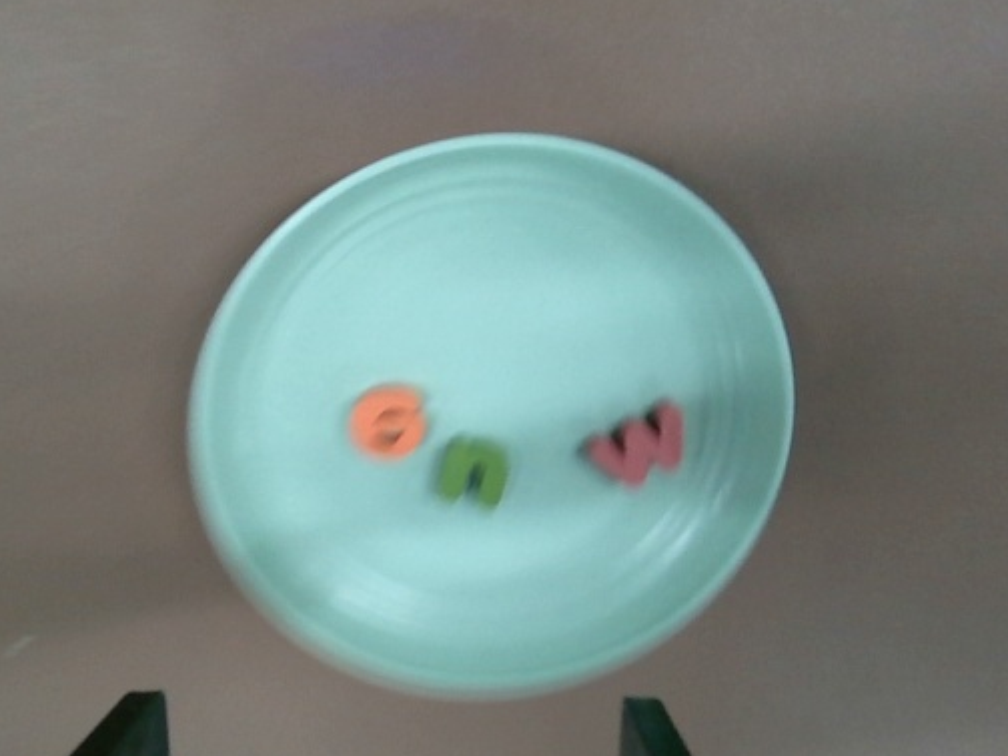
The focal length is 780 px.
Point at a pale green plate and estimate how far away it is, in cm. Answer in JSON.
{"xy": [487, 209], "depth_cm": 24.4}
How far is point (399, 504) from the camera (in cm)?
28.5
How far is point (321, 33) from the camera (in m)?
0.23
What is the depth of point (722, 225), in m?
0.23
